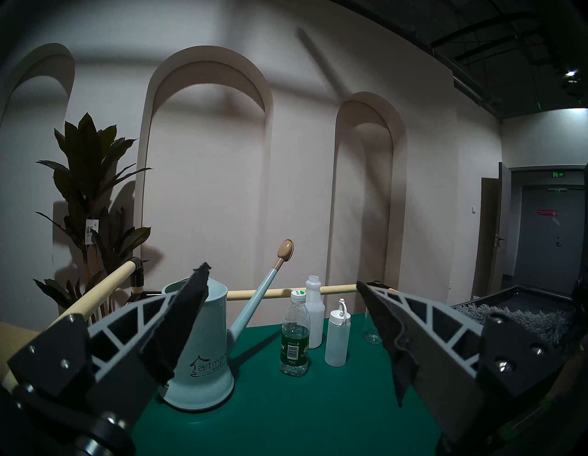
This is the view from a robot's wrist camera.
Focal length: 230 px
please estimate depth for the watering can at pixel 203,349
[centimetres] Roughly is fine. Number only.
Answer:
35
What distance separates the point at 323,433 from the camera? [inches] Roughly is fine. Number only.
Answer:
12
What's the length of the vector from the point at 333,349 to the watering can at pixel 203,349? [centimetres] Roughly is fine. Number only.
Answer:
30
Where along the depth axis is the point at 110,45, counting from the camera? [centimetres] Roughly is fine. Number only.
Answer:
104
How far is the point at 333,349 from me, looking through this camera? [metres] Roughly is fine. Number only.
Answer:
0.50
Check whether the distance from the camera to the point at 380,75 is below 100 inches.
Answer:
Yes.
